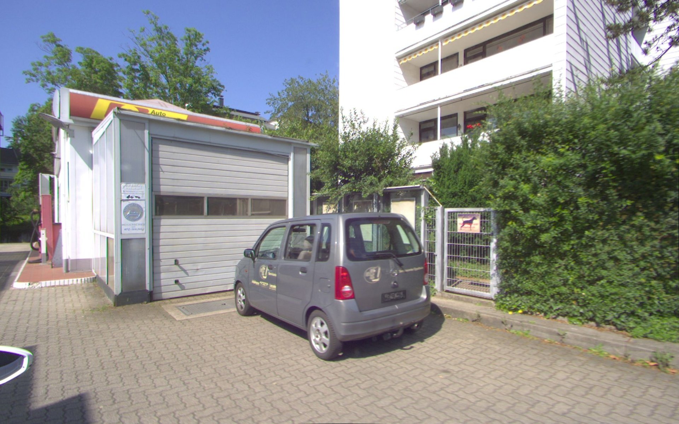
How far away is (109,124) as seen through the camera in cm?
671

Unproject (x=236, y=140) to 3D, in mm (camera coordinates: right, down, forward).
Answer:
(-2263, -1650, 7609)

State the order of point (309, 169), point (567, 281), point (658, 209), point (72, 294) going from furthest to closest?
1. point (309, 169)
2. point (72, 294)
3. point (567, 281)
4. point (658, 209)

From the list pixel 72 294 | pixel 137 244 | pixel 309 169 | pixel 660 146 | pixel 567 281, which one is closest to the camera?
pixel 660 146

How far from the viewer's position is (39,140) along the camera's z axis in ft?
106

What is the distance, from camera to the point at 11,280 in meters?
7.82

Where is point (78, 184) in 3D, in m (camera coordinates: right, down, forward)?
(-6.58, -0.82, 8.74)

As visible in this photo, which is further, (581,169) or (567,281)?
(567,281)

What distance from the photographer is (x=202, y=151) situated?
7.17 meters

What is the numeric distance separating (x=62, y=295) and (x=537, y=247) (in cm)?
848

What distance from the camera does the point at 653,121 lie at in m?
3.70

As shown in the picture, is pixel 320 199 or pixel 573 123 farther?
pixel 320 199

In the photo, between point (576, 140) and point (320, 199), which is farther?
point (320, 199)

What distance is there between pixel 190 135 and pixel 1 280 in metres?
5.91

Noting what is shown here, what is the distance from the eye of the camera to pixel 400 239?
16.0 ft

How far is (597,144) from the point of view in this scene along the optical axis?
3.97 meters

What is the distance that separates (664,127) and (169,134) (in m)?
7.41

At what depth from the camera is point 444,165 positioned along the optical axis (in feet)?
26.7

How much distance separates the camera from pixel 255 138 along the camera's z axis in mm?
7866

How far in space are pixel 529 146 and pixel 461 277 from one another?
3768mm

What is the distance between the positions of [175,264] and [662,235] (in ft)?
24.6

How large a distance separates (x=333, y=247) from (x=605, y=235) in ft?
10.9

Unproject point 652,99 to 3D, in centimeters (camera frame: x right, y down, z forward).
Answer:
(337, -124, 374)
